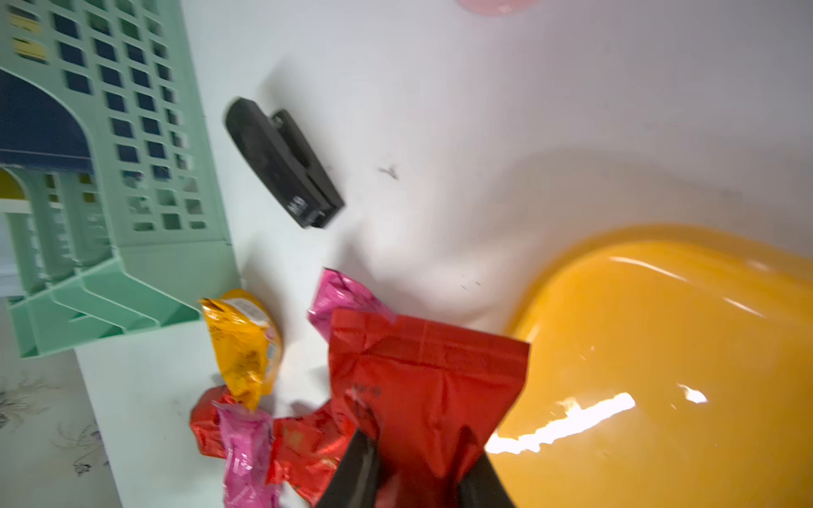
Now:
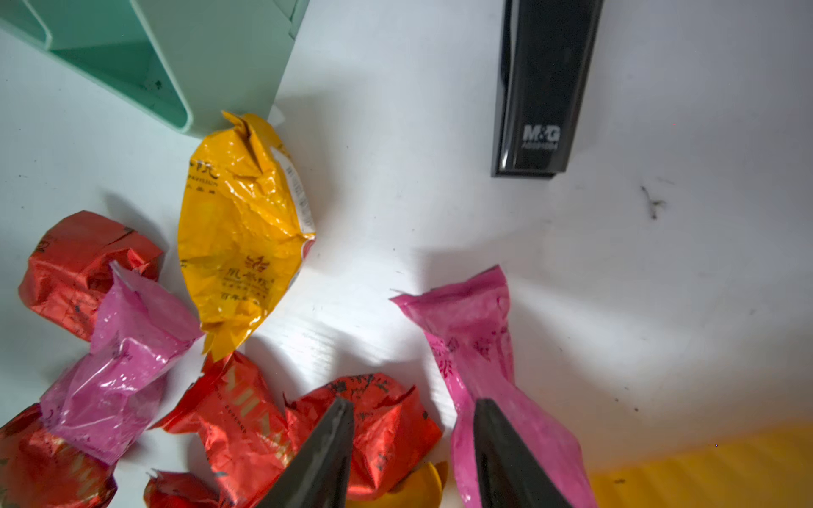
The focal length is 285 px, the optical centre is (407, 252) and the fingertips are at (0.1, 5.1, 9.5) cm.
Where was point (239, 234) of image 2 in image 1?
[240, 347]
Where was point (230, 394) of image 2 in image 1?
[286, 439]
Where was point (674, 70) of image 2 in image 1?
[353, 111]
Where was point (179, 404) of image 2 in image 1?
[269, 462]
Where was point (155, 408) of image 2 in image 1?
[262, 470]
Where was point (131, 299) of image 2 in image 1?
[226, 415]
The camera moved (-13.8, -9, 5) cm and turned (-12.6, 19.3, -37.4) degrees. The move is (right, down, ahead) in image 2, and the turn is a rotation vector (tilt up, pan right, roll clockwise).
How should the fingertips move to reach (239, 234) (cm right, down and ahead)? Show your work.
Match in image 1: (240, 347)
Lens distortion: small
Without the rotation = (240, 347) rotated by (12.6, -19.3, 37.4) degrees = (66, 108)
Parallax in x = 66 - 239 = -173 px
Pixels from centre = 66 - 407 = -341 px
Depth = (focal length × move right - pixels from centre × move ahead) / parallax = (285 × (-13.8) - (-341) × 5) / (-173) = (-3933 - (-1705)) / (-173) = -2228 / (-173) = 12.9 cm
Right of the camera = (x - centre x) × depth / focal length = (239 - 407) × 12.9 / 285 = -7.6 cm
Down from the camera = (y - centre y) × depth / focal length = (234 - 252) × 12.9 / 285 = -0.8 cm
From the fingertips = (right, down, depth) - fingertips = (-7.6, -0.8, 12.9) - (0.1, 5.1, 9.5) = (-7.7, -5.9, 3.4) cm
Between the fingers? no
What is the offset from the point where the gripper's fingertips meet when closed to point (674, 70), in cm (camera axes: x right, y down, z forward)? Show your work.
Match in image 1: (353, 111)
Lens distortion: small
Without the rotation = (353, 111) rotated by (12.6, -19.3, 37.4) degrees = (383, -28)
Parallax in x = 383 - 674 = -291 px
Pixels from centre = 383 - 407 = -24 px
Depth = (focal length × move right - pixels from centre × move ahead) / parallax = (285 × (-13.8) - (-24) × 5) / (-291) = (-3933 - (-120)) / (-291) = -3813 / (-291) = 13.1 cm
Right of the camera ≈ 12.3 cm
Down from the camera ≈ -7.9 cm
From the fingertips = (right, down, depth) - fingertips = (12.3, -7.9, 13.1) - (0.1, 5.1, 9.5) = (12.2, -13.0, 3.6) cm
Between the fingers? no
